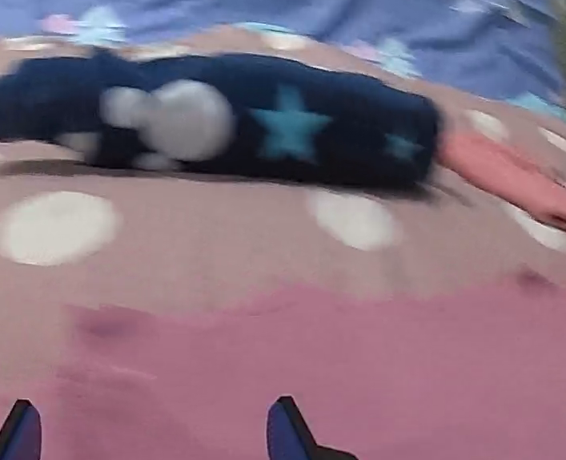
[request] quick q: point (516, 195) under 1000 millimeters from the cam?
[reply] yes
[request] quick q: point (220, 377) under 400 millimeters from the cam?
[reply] yes
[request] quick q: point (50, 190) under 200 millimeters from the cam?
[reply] no
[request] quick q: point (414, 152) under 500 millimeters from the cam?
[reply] yes
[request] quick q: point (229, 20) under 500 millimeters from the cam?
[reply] no
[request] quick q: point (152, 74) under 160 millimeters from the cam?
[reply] no
